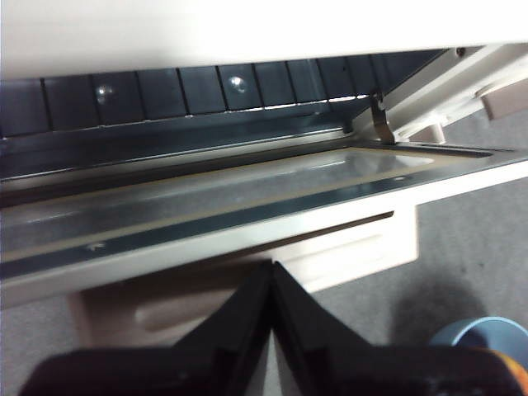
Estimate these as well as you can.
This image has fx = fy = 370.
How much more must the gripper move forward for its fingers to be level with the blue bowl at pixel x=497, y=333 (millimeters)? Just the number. 148
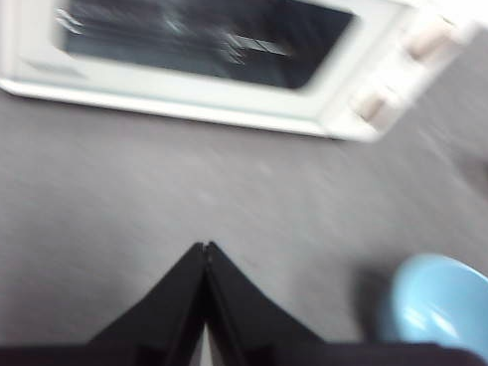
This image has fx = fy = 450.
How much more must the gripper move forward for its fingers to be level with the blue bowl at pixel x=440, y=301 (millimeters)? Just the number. 205
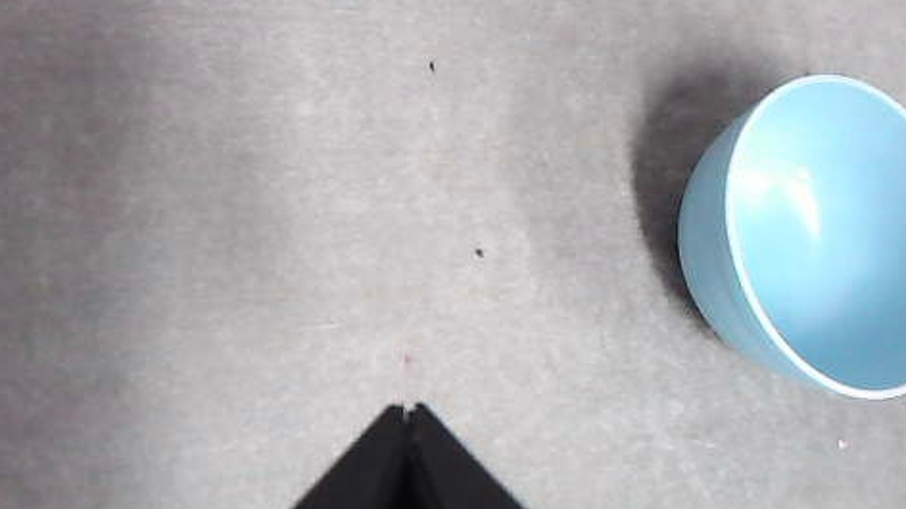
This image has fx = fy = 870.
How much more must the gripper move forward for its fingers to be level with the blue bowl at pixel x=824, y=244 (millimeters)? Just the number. 241
